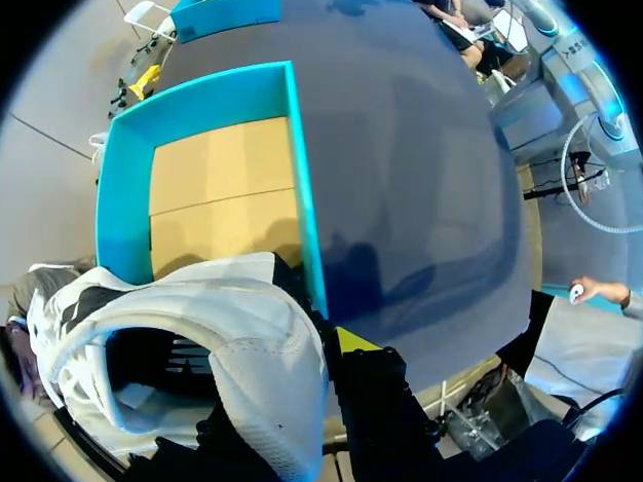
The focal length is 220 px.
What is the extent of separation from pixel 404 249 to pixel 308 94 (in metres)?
0.351

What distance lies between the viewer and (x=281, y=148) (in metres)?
0.345

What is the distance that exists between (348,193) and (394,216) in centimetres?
9.1

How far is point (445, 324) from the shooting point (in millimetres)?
371

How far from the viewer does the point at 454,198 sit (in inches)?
15.25

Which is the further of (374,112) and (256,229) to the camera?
(374,112)

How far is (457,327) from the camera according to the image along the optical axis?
0.375 metres

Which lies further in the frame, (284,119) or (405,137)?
(405,137)

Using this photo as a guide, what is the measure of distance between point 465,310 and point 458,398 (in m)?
1.612

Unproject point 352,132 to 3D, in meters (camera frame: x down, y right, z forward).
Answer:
(-0.203, 0.059, 0.366)

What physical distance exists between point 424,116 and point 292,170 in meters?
0.329

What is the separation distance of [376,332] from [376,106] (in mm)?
441

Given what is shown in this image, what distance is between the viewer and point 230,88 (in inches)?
9.44

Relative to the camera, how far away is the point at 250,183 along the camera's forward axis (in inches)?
13.22

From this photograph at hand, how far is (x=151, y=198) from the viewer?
0.310 meters

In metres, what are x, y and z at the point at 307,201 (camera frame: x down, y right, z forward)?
(-0.038, -0.013, 0.209)

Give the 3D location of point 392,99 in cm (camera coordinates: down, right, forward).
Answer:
(-31.1, 15.7, 38.4)

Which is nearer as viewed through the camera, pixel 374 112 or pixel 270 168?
pixel 270 168

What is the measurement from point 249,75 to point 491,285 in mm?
625

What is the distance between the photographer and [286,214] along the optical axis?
1.117ft

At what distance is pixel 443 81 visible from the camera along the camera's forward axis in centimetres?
41.4
